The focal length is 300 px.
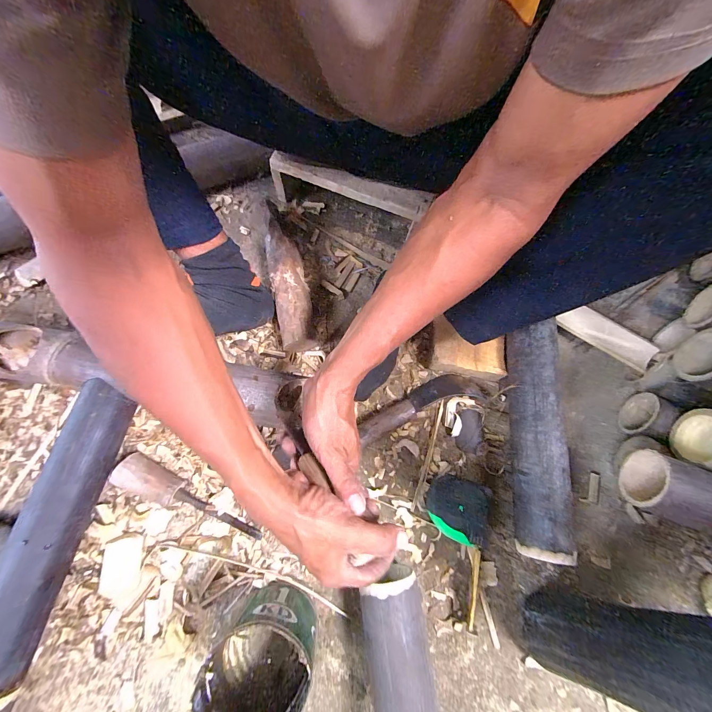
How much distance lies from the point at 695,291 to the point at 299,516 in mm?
775

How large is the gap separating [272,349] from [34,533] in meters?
0.344

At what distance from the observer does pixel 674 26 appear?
138mm

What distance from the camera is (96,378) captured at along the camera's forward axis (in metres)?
0.398

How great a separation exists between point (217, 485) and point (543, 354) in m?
0.500

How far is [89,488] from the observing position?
1.233ft

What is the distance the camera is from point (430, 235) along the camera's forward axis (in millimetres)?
273

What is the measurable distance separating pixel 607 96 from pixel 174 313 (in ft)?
1.007

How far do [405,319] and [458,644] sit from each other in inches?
16.24

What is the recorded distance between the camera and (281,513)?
253mm

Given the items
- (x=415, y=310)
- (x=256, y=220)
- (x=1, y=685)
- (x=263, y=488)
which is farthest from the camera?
(x=256, y=220)

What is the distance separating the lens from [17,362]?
43.5 centimetres

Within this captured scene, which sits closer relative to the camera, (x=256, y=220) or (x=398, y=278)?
(x=398, y=278)

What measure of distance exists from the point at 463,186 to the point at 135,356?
11.47 inches

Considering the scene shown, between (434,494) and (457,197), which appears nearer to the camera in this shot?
(457,197)

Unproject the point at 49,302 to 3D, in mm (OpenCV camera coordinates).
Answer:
(-521, -92, 515)

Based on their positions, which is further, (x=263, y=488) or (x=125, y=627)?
(x=125, y=627)

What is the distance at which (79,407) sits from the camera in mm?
390

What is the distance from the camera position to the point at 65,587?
372 millimetres

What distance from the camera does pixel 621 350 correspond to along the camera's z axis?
1.656ft

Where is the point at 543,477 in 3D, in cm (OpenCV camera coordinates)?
(24.1, 15.6, 38.8)

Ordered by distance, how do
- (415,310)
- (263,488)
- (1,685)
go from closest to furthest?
(263,488), (415,310), (1,685)

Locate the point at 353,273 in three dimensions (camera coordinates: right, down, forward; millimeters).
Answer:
(-4, -152, 556)
